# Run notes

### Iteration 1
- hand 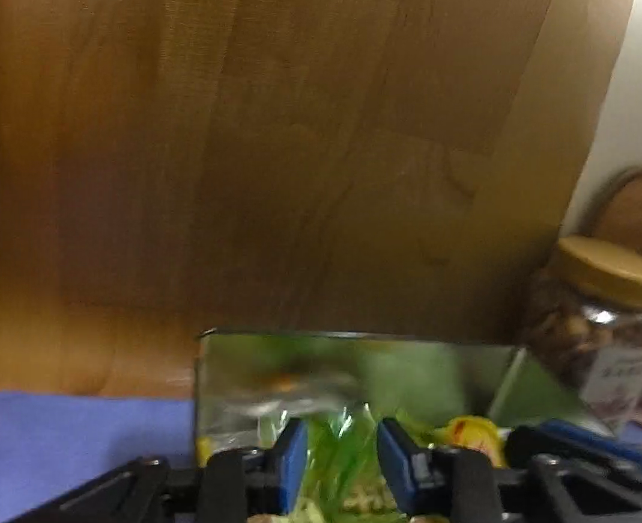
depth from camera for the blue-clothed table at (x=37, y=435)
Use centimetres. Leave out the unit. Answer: 19.8

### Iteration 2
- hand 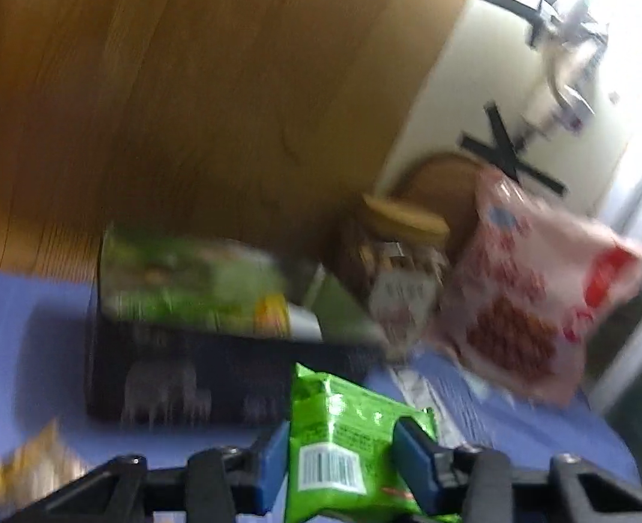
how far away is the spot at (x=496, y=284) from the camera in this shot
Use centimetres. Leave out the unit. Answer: 47.9
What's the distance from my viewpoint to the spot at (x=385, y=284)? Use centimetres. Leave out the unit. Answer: 40.5
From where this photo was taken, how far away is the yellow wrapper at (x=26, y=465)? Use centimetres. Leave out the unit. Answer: 16.9
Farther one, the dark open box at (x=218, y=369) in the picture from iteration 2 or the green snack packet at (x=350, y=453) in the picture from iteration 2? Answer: dark open box
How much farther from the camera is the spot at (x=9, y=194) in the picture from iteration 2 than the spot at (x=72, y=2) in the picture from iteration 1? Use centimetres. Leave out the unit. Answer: 14.4
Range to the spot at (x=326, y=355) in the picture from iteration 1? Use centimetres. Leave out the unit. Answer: 23.1
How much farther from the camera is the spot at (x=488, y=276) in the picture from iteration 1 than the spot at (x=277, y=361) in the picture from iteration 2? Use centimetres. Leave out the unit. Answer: 4.6
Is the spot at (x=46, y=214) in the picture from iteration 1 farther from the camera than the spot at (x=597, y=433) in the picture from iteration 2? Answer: no
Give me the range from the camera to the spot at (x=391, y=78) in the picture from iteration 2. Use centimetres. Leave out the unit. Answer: 41.4
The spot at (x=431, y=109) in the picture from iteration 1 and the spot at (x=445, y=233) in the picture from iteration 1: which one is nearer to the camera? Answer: spot at (x=431, y=109) in the picture from iteration 1
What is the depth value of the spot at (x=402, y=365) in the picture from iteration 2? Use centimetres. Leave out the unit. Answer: 44.8
